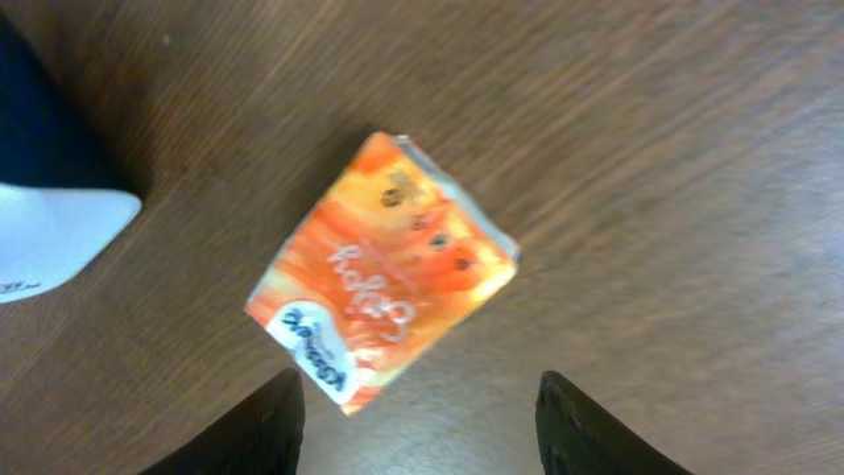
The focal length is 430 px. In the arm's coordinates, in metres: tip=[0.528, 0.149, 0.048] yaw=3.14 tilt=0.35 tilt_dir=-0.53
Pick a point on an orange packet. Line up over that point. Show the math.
Orange packet: at (397, 257)
Where the gripper would land: (447, 336)
Error right in the image ≈ -0.014 m
Error up in the image ≈ 0.022 m
Image right, in the arm's axes = (cos(yaw), sin(yaw)) = (cos(3.14), sin(3.14)) = (-1.000, 0.002)
Image up, in the arm's axes = (-sin(yaw), cos(yaw)) = (-0.002, -1.000)
Move = error right × image right + error up × image up = -0.014 × (-1.000, 0.002) + 0.022 × (-0.002, -1.000) = (0.014, -0.022) m
Target = tip + move = (0.528, 0.149) + (0.014, -0.022) = (0.542, 0.127) m
Distance to move = √(0.014² + (-0.022)²) = 0.026 m
Lined up before the move (within 0.02 m)? 0.026 ≥ 0.02, so no
